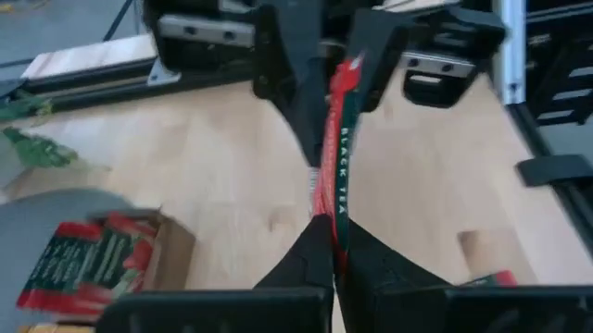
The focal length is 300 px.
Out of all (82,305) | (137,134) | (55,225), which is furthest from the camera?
(137,134)

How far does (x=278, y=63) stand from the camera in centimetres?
14.5

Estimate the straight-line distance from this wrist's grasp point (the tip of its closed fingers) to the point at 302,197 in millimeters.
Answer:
198

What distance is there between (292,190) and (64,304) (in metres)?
0.207

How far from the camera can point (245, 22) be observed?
0.154m

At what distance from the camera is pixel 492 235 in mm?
253

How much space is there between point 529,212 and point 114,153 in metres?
0.475

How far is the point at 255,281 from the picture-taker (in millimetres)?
270

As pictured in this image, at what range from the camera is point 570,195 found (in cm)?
25.9

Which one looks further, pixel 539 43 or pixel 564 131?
pixel 564 131

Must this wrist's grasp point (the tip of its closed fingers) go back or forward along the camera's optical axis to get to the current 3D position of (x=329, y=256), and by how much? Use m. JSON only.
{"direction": "back", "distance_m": 0.037}

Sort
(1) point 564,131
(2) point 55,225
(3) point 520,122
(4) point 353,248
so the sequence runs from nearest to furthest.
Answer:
(4) point 353,248
(3) point 520,122
(2) point 55,225
(1) point 564,131

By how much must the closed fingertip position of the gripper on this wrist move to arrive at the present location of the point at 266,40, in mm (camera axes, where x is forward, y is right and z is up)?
(34, -26, 81)

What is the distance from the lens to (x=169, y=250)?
0.847ft

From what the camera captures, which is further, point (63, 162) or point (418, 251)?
point (63, 162)

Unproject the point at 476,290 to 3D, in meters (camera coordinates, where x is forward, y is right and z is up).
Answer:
(0.035, 0.021, -0.014)

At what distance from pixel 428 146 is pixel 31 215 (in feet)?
1.564

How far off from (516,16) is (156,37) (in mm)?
351

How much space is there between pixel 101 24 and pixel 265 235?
3.024 metres

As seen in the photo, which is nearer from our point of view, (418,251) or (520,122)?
(418,251)

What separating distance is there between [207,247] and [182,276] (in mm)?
35

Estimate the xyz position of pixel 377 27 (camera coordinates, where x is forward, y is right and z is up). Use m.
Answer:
(0.141, 0.037, 0.067)

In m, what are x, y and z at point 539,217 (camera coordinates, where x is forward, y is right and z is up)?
(0.253, 0.205, -0.041)

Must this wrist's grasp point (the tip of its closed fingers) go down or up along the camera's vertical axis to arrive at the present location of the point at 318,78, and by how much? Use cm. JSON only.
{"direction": "up", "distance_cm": 6.0}

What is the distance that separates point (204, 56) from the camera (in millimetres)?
181

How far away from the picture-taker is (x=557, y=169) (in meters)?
0.264

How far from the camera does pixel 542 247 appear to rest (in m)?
0.240
